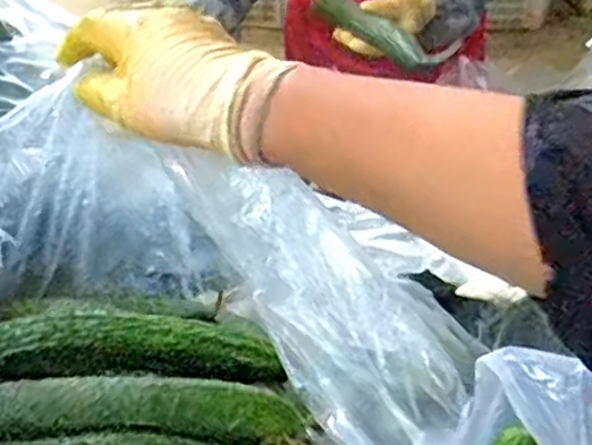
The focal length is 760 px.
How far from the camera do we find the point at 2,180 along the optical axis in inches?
18.02

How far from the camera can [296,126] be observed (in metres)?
0.37

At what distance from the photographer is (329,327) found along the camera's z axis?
0.47 metres

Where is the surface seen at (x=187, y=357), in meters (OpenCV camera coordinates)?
(-0.076, 0.094, 0.533)

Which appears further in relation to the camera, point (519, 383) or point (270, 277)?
point (270, 277)

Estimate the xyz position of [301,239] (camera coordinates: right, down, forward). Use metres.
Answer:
(0.003, 0.010, 0.465)

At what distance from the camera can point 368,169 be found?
1.184ft

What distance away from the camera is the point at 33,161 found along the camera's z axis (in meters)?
0.46

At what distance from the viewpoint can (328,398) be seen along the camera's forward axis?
0.49 metres

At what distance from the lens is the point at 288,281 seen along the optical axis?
0.47 metres

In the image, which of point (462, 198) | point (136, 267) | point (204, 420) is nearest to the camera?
point (462, 198)

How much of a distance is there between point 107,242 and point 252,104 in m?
0.28

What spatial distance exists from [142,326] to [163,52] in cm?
21.2

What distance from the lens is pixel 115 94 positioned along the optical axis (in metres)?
0.40

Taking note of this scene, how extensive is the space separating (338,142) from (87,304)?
363 mm

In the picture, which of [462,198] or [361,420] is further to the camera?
[361,420]

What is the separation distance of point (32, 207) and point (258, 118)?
10.97 inches

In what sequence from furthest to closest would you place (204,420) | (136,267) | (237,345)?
(136,267)
(237,345)
(204,420)

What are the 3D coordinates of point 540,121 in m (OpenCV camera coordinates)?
(0.100, -0.041, 0.316)

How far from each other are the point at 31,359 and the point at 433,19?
2.371 feet

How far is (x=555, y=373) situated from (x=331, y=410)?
0.14m

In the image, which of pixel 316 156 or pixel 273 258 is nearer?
pixel 316 156

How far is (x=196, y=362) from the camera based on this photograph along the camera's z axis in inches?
21.07
